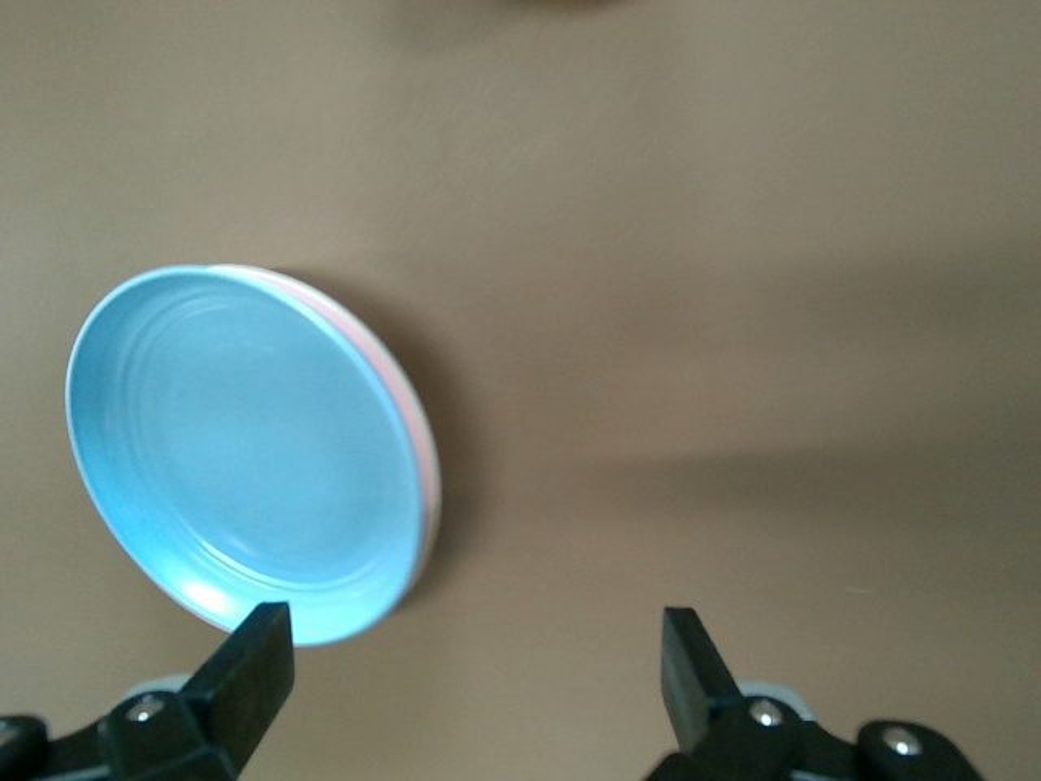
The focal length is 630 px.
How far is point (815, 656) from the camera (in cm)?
29.3
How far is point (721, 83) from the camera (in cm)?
23.6
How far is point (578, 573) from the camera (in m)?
0.315
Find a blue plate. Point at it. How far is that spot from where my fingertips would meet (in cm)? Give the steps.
Where the fingertips would meet: pixel (483, 622), depth ≈ 16.4 cm
Blue plate: pixel (244, 448), depth ≈ 32.2 cm
Ahead = object depth - fingertip depth = 32.2 - 16.4 = 15.8 cm
Right of the fingertips ≈ -13.3 cm
Down from the fingertips ≈ -3.1 cm
Straight-line distance = √(ahead² + right² + down²) = √(15.8² + (-13.3)² + (-3.1)²) = 20.9 cm
